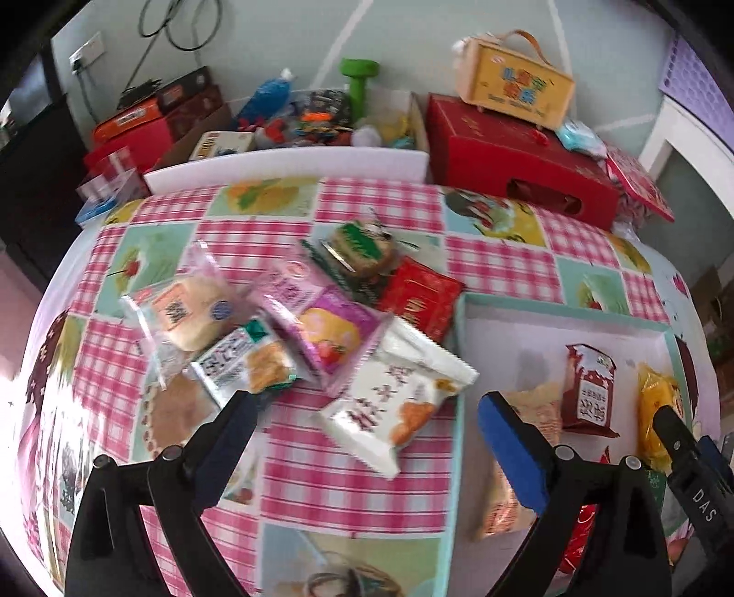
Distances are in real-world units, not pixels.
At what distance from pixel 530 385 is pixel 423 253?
146 mm

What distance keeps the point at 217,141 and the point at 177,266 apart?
0.293 metres

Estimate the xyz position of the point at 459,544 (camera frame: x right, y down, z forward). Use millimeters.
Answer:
(61, 150, 132)

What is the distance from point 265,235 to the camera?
0.813 ft

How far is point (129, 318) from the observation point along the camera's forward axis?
209mm

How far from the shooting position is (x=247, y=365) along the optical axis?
16.8 centimetres

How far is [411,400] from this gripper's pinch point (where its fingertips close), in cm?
4.2

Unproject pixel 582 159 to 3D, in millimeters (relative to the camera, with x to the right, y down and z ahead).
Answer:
(396, -285, 341)

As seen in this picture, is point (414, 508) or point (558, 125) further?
point (558, 125)

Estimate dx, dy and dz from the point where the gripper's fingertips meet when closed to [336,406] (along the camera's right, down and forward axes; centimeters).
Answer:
(-1.9, 2.2, 4.0)

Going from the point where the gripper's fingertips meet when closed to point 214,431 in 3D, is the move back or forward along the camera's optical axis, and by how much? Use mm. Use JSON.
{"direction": "back", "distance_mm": 53}

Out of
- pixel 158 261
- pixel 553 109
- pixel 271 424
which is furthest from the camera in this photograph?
pixel 553 109

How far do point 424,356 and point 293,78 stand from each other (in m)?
0.529

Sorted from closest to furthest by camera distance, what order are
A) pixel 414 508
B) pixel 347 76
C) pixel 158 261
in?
pixel 414 508, pixel 158 261, pixel 347 76

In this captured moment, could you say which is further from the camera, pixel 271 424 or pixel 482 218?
pixel 482 218

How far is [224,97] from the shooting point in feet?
1.435

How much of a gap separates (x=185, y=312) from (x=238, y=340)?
0.150ft

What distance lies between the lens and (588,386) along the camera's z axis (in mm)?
160

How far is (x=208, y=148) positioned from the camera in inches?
14.34

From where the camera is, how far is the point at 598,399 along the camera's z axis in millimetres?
154

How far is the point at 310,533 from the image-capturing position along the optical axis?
5.52 inches

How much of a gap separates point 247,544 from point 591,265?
420mm

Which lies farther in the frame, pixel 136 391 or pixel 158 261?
pixel 158 261

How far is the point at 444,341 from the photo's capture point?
20.6 centimetres

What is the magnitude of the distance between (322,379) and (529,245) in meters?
0.243

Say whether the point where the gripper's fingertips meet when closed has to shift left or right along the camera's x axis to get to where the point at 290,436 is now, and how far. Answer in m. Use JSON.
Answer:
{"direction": "left", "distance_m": 0.050}

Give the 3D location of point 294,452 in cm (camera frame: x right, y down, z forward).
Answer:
(-4.8, 9.0, 16.8)
